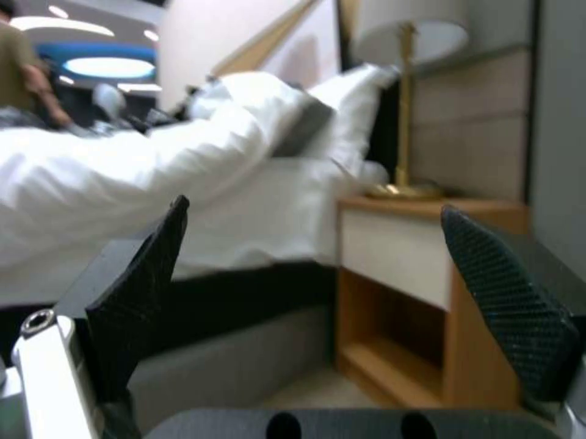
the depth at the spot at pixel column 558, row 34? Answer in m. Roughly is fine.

0.70

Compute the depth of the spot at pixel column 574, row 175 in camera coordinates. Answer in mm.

682

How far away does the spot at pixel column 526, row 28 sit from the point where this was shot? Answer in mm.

733

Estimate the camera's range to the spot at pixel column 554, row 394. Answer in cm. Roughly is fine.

7

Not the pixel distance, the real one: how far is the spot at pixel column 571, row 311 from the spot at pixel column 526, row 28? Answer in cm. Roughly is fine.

93

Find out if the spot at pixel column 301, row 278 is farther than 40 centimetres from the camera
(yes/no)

yes

